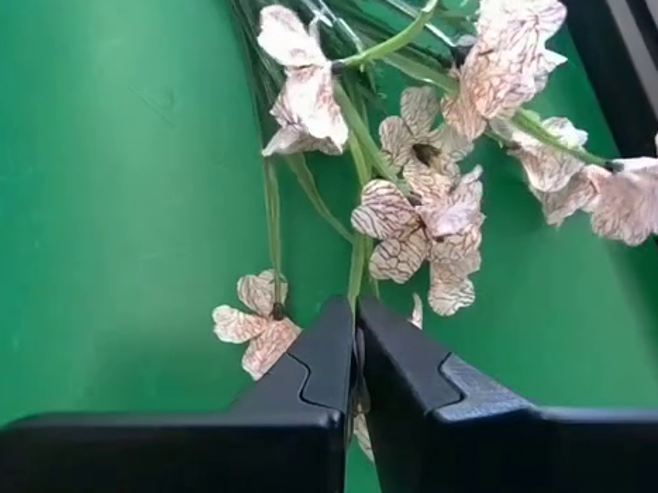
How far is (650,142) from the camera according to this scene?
0.485ft

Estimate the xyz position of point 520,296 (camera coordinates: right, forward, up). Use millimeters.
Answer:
(59, 144, -15)

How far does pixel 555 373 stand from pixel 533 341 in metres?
0.011

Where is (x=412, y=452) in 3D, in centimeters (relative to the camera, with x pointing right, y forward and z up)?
(1.2, 6.9, -3.1)

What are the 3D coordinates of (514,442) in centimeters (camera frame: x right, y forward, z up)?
(1.7, 4.2, -1.8)

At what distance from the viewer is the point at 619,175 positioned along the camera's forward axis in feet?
0.425

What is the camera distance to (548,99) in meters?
0.157

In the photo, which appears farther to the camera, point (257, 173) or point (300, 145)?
point (257, 173)

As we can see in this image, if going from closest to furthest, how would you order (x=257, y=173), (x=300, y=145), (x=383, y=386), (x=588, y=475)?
(x=588, y=475), (x=383, y=386), (x=300, y=145), (x=257, y=173)

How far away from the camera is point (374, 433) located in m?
0.090

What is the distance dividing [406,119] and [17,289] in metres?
0.125

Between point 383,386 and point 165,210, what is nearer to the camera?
point 383,386

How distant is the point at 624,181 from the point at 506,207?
0.033m

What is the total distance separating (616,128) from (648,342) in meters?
0.070

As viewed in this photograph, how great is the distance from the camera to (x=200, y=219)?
0.462 feet

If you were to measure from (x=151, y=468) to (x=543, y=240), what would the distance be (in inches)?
5.57

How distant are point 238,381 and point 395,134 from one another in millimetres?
85

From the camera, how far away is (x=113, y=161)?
0.142 metres

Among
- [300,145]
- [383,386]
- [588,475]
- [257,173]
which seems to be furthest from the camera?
[257,173]

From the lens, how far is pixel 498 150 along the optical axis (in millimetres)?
153

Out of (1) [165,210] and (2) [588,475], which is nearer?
(2) [588,475]

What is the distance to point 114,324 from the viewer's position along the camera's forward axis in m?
0.132

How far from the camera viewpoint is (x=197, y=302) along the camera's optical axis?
13.5cm
